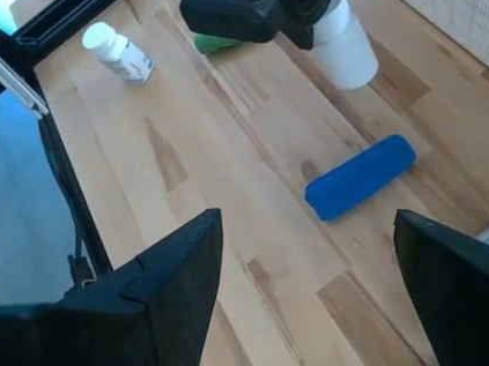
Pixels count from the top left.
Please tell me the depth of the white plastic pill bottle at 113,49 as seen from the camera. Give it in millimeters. The depth is 464 millimeters.
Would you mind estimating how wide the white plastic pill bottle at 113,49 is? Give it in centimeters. Approximately 4 centimeters.
